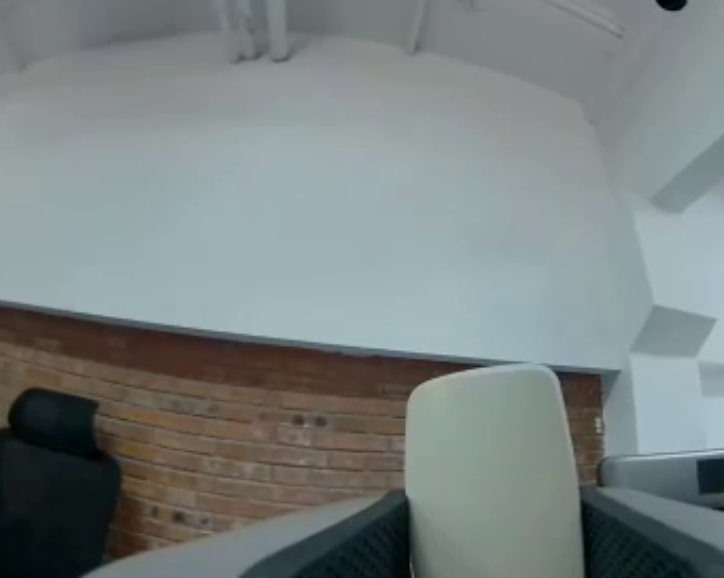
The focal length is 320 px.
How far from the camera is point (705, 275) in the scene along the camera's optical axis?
83.2 centimetres

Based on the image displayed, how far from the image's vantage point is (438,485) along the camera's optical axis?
0.249 ft

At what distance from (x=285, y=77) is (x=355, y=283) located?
1.162 m

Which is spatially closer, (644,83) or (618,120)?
(644,83)

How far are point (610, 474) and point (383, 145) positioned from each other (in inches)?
54.71

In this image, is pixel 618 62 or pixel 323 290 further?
pixel 618 62

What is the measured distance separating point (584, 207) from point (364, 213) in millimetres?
986

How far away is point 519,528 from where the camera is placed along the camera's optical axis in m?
0.059

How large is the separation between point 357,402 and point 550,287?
2.659ft

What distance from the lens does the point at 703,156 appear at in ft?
2.369

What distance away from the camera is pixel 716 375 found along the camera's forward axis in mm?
887

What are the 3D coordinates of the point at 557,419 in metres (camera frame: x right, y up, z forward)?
(0.051, -0.036, 0.071)

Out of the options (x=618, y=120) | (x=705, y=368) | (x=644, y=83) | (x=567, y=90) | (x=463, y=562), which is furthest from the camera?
(x=567, y=90)

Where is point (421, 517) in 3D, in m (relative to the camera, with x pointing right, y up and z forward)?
(0.012, -0.064, 0.077)

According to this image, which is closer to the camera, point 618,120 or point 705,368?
point 705,368

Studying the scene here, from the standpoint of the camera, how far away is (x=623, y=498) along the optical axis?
0.051 meters

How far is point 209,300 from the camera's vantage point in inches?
41.67

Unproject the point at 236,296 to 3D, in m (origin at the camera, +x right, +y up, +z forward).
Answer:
(-0.394, -0.018, 1.060)

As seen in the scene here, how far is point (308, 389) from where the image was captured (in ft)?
3.513

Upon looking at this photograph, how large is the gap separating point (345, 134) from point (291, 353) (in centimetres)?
88.9

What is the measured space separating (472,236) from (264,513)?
117.0cm

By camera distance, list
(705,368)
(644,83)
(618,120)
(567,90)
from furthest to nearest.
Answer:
(567,90) > (618,120) > (644,83) > (705,368)

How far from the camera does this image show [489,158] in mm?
1316
